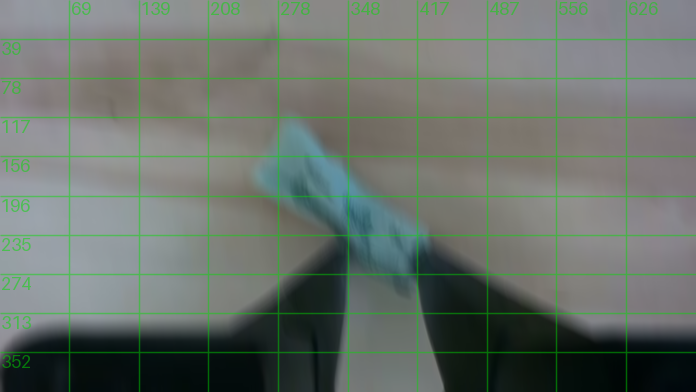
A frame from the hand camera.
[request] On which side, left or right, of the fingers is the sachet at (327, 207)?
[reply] left
